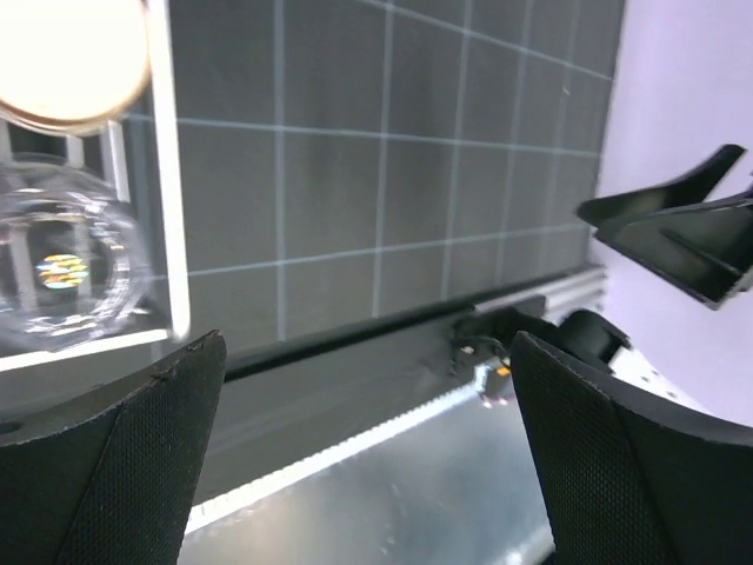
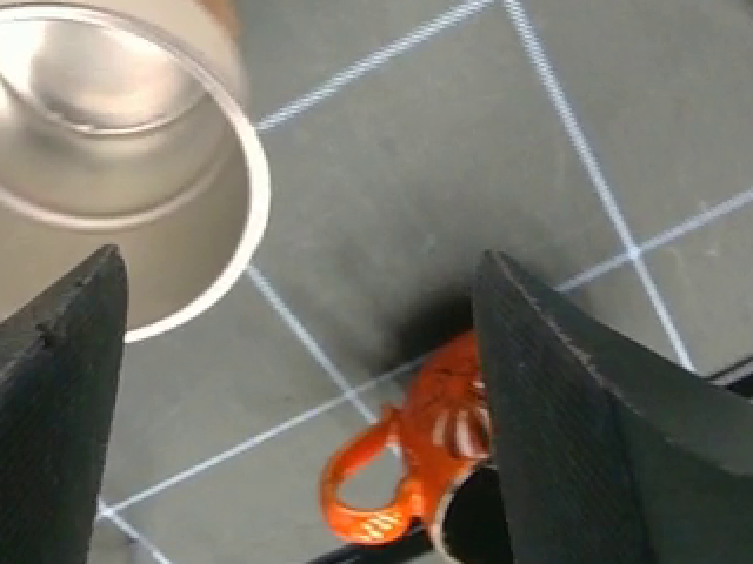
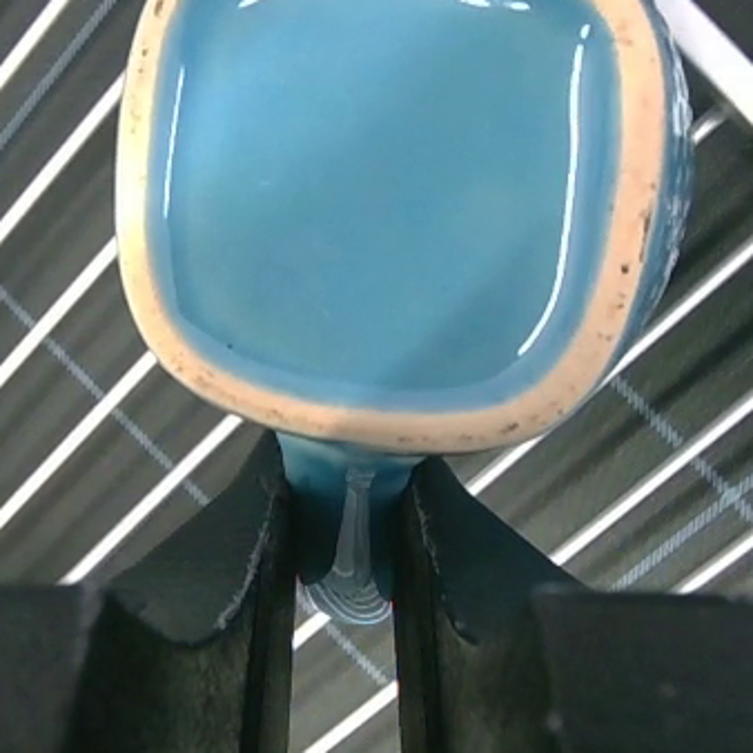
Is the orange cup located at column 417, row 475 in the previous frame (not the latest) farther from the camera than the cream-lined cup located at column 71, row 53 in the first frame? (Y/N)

Y

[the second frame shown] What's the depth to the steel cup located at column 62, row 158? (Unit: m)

0.248

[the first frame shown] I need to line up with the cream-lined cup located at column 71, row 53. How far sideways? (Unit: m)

left 0.105

